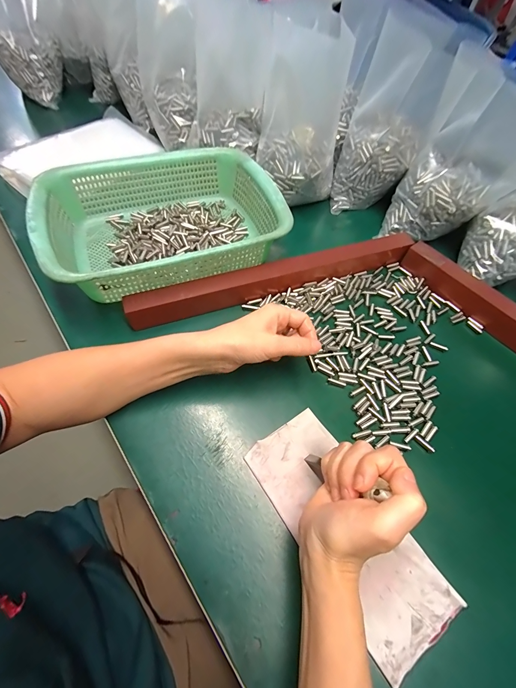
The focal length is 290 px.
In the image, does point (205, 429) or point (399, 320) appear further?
point (399, 320)

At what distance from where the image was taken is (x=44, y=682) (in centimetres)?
17.6

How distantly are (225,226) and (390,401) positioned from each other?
1.109 ft

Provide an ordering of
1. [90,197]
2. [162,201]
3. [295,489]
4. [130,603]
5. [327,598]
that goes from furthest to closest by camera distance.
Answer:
[162,201] → [90,197] → [130,603] → [295,489] → [327,598]

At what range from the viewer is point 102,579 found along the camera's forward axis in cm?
32.2

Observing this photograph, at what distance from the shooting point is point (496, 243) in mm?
384

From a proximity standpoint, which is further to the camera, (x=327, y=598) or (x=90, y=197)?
(x=90, y=197)

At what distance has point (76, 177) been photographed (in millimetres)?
396

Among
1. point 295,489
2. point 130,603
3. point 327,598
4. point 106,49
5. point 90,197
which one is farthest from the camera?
point 106,49

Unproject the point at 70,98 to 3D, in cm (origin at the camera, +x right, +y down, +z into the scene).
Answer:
(-43.0, -56.2, 67.0)

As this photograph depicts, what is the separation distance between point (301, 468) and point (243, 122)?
0.508m

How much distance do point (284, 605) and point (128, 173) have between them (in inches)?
21.16

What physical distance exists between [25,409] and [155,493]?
13.9cm

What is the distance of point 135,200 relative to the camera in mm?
451

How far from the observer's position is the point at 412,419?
1.033ft

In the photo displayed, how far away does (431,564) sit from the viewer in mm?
247

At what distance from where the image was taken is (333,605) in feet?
0.613

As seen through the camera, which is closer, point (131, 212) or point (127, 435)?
point (127, 435)

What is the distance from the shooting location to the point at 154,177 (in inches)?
17.33

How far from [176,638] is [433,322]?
19.47 inches

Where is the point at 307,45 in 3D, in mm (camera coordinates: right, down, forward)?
(61, -367, 359)

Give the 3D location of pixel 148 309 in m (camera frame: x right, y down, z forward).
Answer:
(-0.126, -0.040, 0.336)

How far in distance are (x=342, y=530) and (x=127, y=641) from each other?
0.951 feet
